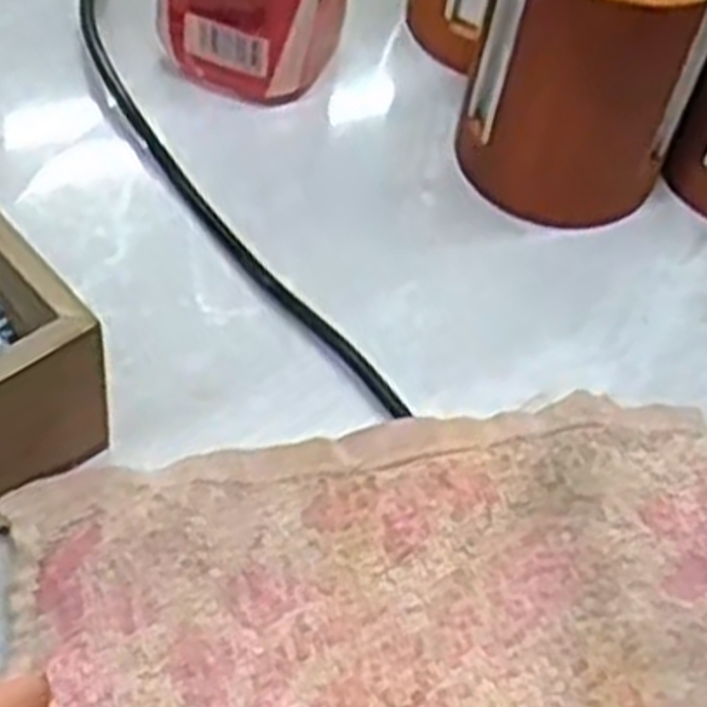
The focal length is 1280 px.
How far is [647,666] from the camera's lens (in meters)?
0.372

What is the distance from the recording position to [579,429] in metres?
0.413

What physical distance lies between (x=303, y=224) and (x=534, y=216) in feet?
0.283

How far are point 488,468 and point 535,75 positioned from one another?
13.8cm

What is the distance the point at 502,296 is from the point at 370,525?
4.35 inches

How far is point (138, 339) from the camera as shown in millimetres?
440

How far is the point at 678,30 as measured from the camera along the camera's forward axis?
43.6cm

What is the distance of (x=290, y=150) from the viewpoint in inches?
19.76

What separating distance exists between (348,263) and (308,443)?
0.083 metres

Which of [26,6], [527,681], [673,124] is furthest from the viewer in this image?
[26,6]

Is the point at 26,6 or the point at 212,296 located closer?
the point at 212,296

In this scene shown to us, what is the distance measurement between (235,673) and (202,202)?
0.187 m

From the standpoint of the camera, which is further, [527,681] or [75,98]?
[75,98]

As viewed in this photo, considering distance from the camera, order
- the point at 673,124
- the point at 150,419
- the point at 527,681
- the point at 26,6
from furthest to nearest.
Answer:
the point at 26,6 > the point at 673,124 > the point at 150,419 > the point at 527,681

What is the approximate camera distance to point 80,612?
35.6 cm

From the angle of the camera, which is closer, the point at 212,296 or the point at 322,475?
the point at 322,475

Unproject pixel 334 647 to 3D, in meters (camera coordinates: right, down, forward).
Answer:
(-0.006, 0.087, 0.372)

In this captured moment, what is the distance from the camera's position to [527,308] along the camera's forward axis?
46.5 cm

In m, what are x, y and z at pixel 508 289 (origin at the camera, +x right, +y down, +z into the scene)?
(0.055, -0.023, 0.467)

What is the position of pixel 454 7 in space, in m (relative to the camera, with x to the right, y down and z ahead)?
(0.039, -0.134, 0.521)

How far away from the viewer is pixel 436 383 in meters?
0.441

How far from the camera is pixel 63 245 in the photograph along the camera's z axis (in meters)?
0.458
